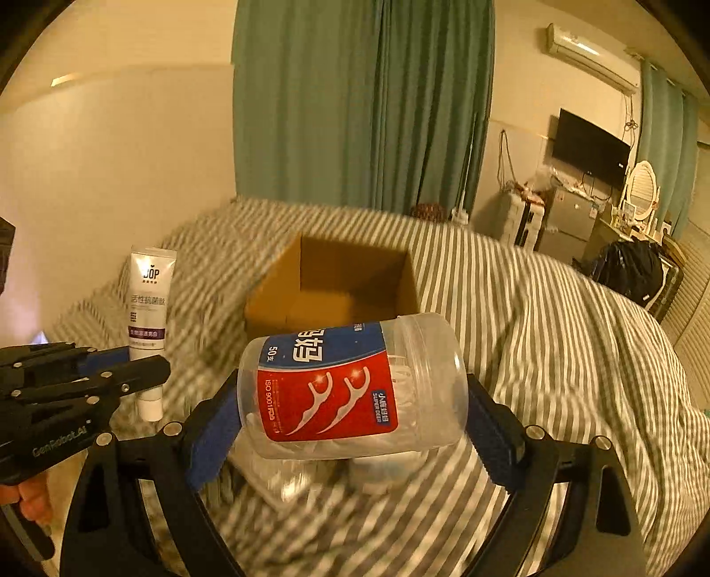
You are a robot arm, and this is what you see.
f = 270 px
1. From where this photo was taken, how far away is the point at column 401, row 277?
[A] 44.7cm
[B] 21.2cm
A
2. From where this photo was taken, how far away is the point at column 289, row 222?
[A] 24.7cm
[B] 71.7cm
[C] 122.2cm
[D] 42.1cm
B
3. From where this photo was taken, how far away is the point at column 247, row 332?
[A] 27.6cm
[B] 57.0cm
A
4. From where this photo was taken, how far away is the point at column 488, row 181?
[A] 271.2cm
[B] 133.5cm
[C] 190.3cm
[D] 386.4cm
C
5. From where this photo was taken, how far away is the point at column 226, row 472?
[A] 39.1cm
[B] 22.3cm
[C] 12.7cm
B
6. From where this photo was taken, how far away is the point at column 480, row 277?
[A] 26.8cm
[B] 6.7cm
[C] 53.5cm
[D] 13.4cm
C
